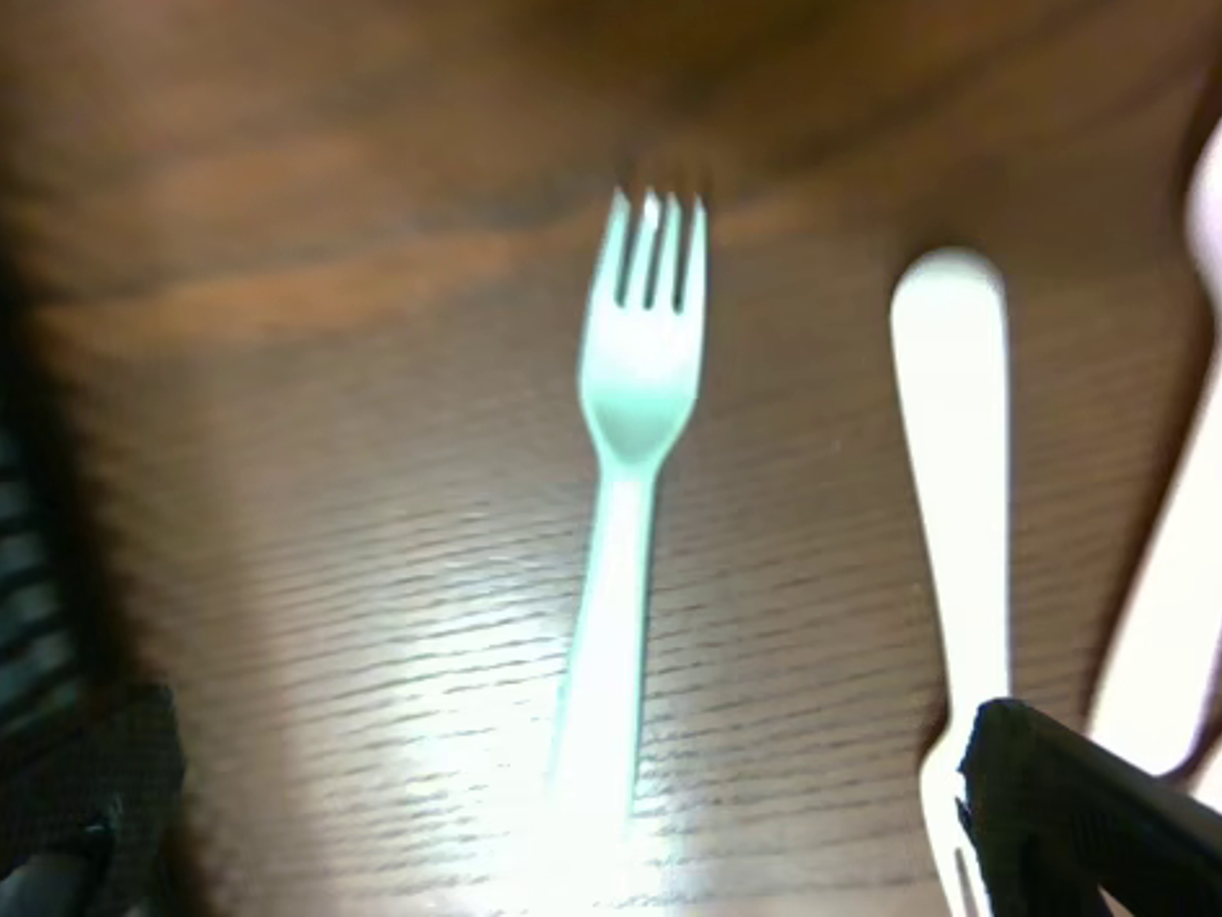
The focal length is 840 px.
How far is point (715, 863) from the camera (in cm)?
21.4
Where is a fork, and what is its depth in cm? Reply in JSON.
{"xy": [635, 428], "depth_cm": 19.2}
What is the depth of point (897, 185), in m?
0.176
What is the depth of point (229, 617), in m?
0.214
